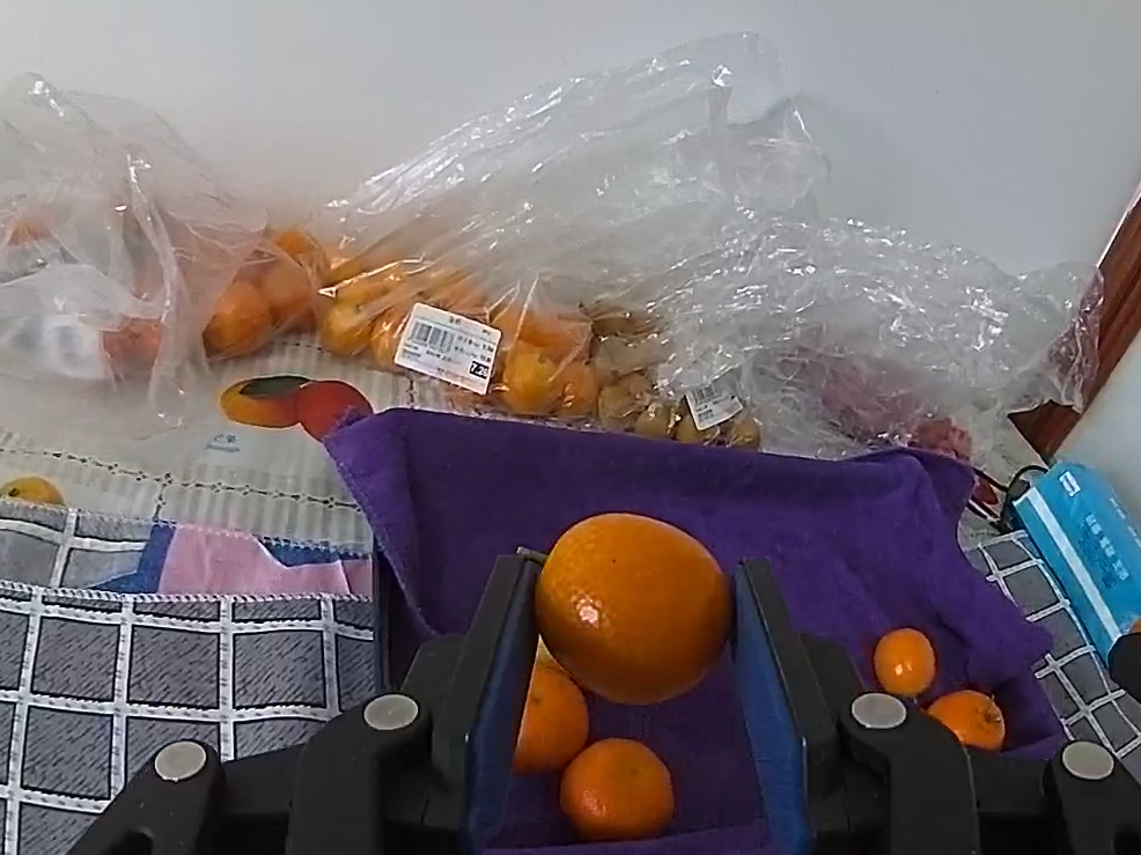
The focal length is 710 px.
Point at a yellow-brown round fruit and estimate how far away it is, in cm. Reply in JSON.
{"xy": [633, 607], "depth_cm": 10.5}
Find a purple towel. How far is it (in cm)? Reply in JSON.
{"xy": [859, 540], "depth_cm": 41.0}
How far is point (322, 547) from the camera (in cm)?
28.3
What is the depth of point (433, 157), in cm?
36.2
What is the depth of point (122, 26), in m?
0.300
